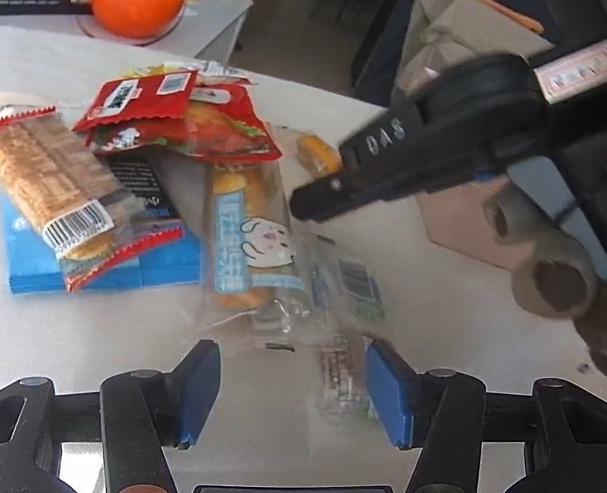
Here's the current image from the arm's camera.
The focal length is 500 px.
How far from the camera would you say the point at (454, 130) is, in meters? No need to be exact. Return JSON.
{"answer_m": 0.17}
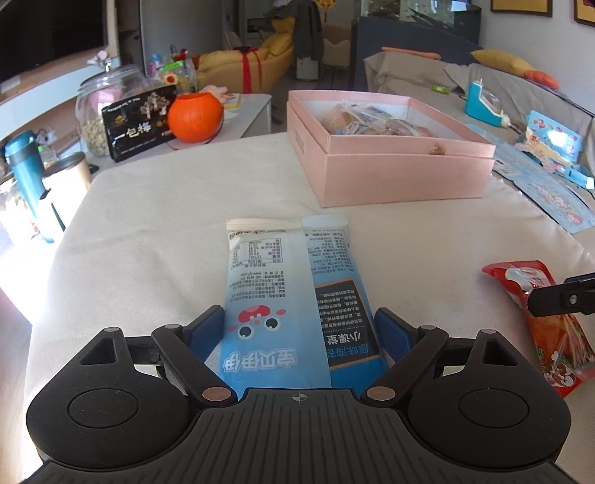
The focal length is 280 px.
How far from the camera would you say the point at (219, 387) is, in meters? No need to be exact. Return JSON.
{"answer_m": 0.06}
